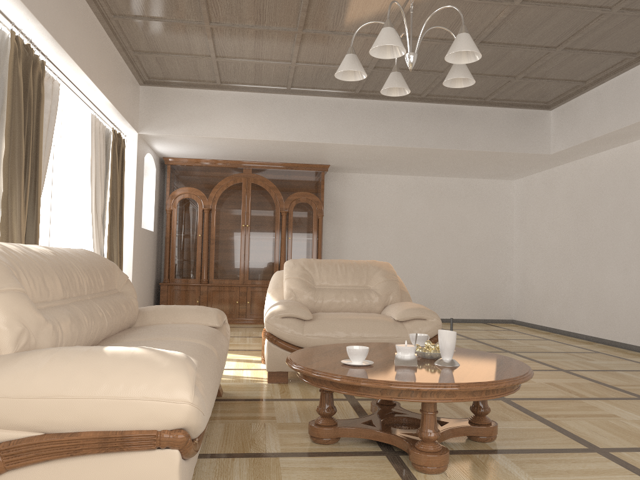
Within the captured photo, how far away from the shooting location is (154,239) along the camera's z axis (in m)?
7.59

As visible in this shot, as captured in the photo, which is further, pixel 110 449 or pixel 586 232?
pixel 586 232

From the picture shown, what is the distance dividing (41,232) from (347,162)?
13.1 feet

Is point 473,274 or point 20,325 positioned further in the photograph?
point 473,274

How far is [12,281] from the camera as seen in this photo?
179 centimetres

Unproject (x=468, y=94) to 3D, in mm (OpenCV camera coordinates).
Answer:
(1746, -1717, 6520)

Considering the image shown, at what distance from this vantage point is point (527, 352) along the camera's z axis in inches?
226

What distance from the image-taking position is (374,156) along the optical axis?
7.32 meters

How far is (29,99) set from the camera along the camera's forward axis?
361 cm

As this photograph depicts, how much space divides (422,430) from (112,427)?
1275mm

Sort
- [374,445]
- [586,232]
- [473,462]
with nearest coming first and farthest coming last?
1. [473,462]
2. [374,445]
3. [586,232]

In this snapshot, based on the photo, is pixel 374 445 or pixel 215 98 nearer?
pixel 374 445

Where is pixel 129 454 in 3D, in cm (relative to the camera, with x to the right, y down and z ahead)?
(-54, 60, 156)

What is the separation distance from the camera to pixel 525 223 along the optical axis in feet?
28.1

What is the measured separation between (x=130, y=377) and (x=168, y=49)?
451 centimetres

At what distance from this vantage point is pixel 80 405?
5.04 feet

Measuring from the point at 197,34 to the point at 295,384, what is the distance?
10.6 feet

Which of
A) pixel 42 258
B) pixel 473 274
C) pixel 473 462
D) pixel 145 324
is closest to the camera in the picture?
pixel 42 258

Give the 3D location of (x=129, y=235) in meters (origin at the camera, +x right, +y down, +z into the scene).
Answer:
(-2.16, -0.05, 6.28)

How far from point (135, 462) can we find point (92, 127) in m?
4.30

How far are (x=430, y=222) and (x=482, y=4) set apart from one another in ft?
15.6

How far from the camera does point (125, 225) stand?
6274mm

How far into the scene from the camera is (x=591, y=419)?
3.16 meters
